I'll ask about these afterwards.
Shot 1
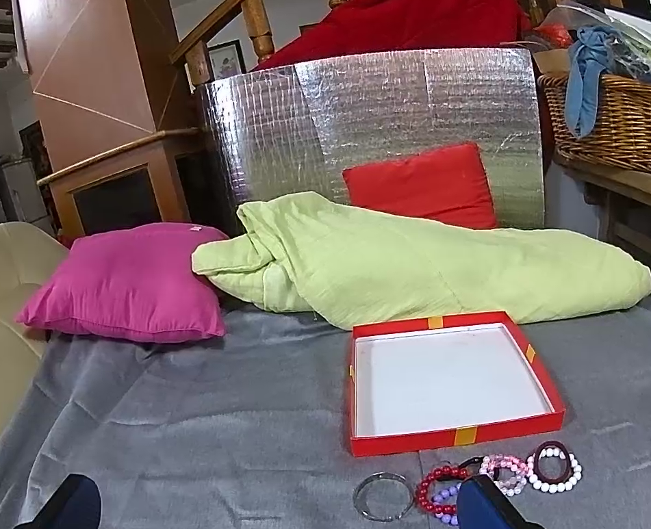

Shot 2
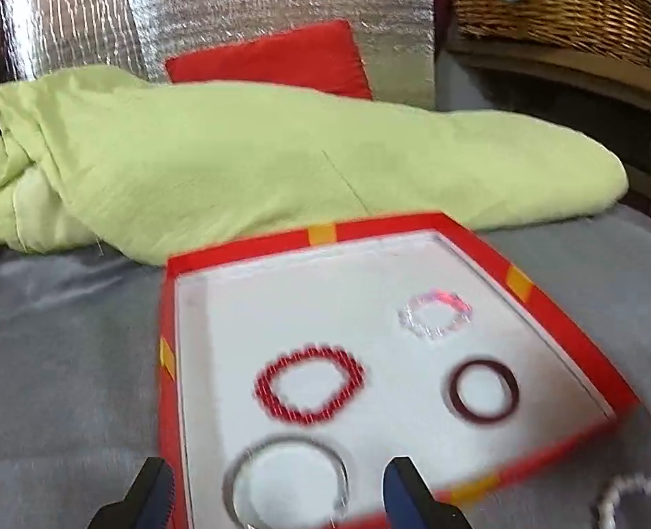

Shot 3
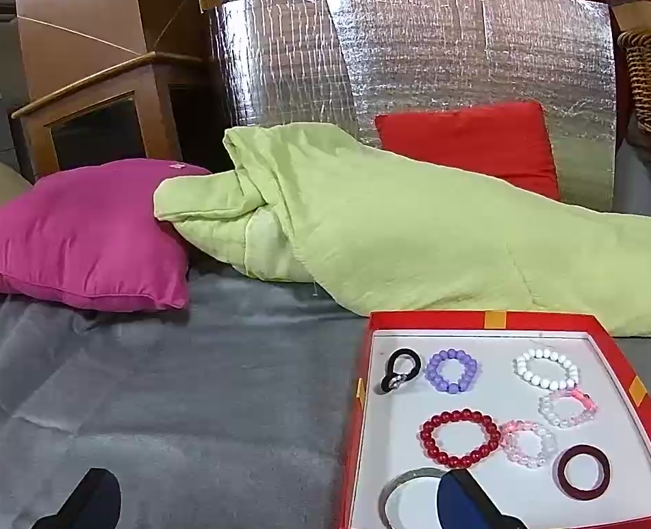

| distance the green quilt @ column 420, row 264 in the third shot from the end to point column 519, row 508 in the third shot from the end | 43.9cm |
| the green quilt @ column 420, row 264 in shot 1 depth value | 70.6cm |
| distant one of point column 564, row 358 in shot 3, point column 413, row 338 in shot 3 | Point column 413, row 338 in shot 3 |
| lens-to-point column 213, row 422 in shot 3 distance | 34.8cm |
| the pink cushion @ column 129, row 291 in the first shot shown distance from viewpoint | 71.3cm |
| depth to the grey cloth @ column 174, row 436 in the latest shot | 32.8cm |
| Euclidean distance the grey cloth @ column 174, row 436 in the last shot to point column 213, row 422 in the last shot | 3.8cm |
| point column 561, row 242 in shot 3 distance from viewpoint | 44.7cm |
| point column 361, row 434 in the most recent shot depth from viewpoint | 31.4cm |
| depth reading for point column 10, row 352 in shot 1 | 61.6cm |
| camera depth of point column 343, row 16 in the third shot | 89.4cm |
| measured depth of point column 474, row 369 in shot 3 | 37.5cm |
